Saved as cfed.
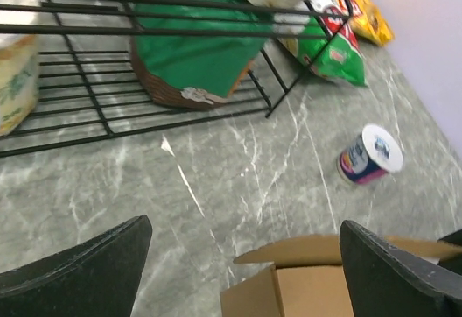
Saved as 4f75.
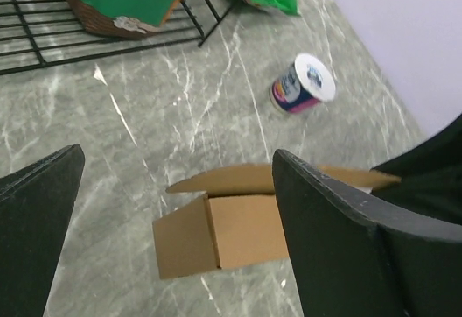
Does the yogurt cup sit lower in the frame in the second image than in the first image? No.
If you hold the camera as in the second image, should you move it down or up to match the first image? Up.
